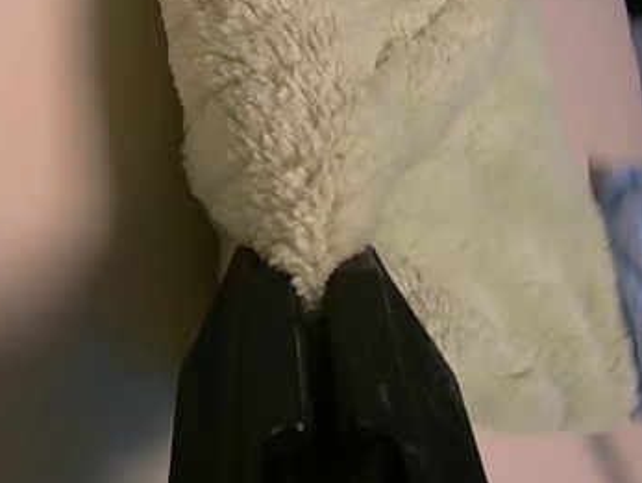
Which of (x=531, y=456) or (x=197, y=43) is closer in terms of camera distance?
(x=197, y=43)

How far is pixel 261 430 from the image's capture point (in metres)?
0.07

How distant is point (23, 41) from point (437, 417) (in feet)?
0.26

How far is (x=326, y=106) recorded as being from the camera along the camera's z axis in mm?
110

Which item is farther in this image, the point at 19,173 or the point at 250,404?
the point at 19,173

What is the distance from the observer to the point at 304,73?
0.362 ft

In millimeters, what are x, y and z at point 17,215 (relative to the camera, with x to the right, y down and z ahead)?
(-45, -4, 105)

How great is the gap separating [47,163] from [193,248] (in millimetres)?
38

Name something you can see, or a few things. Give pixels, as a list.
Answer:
- towel (374, 73)

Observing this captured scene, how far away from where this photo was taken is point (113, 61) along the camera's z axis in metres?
0.12

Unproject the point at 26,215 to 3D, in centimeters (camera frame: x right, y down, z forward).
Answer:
(-4.4, -0.4, 10.6)

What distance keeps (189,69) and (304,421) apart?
2.22 inches

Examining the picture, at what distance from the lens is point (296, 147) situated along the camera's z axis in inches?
4.10

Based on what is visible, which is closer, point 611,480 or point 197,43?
point 197,43

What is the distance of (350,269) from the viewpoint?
0.325 feet

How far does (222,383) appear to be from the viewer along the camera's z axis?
0.08 metres

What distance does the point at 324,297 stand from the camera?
9.6cm
